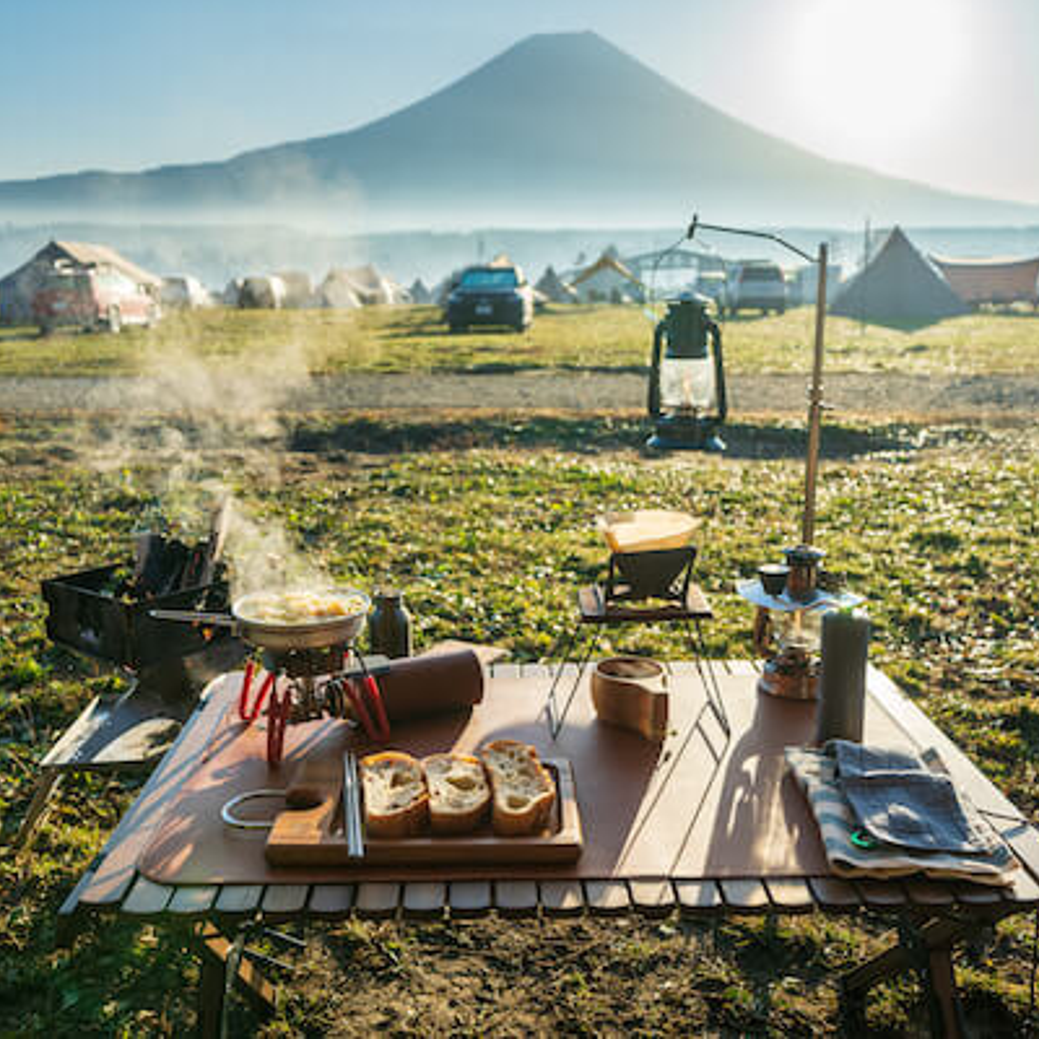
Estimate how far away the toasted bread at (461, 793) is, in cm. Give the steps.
Opposite edges: (457, 753), (457, 833)
Actual size across the line of sight ≈ 18.6 cm
Size in pixels = 833 - 753 = 80 px
Focal length ≈ 930 px
Distance = focal length × actual size / size in pixels = 930 × 18.6 / 80 = 216.2 cm
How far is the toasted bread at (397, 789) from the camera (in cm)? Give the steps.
Opposite edges: (393, 750), (393, 838)
Actual size across the line of sight ≈ 20.0 cm
Size in pixels = 838 - 750 = 88 px
Distance = focal length × actual size / size in pixels = 930 × 20.0 / 88 = 211.4 cm
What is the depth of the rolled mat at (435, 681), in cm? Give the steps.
Opposite edges: (380, 697), (485, 673)
Actual size across the line of sight ≈ 31.8 cm
Size in pixels = √((485 - 380)² + (697 - 673)²) = 108 px
Distance = focal length × actual size / size in pixels = 930 × 31.8 / 108 = 273.8 cm
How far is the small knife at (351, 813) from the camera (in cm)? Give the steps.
Opposite edges: (349, 752), (356, 860)
Actual size across the line of sight ≈ 24.5 cm
Size in pixels = √((356 - 349)² + (860 - 752)²) = 108 px
Distance = focal length × actual size / size in pixels = 930 × 24.5 / 108 = 211.0 cm
